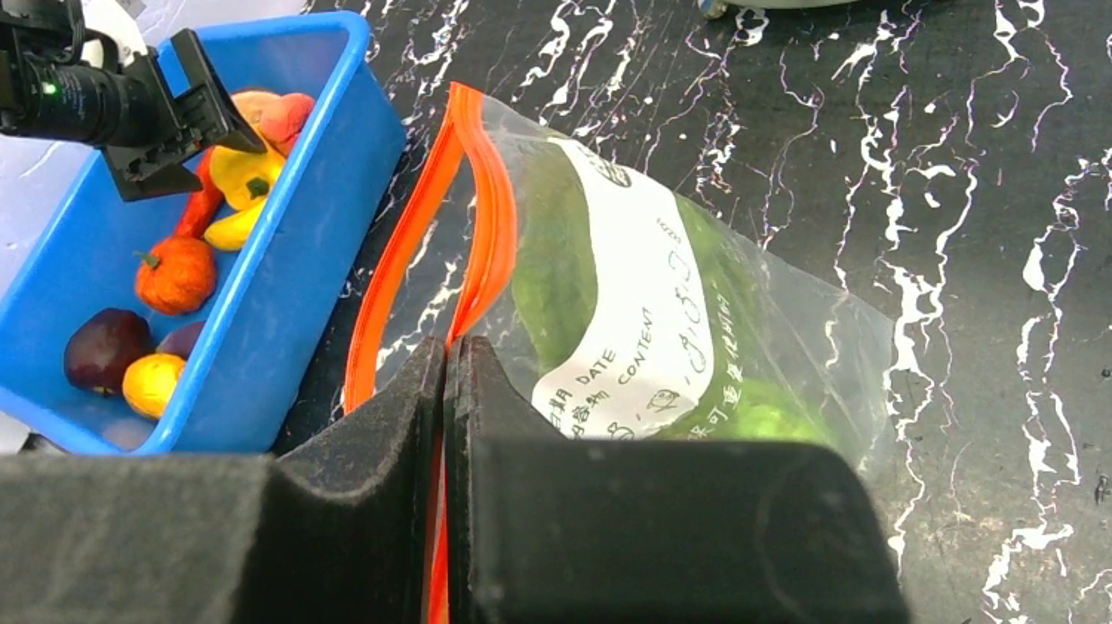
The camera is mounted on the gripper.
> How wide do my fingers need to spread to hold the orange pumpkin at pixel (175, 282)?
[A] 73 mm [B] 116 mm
A
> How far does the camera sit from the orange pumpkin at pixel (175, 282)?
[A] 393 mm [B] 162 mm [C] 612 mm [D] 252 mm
C
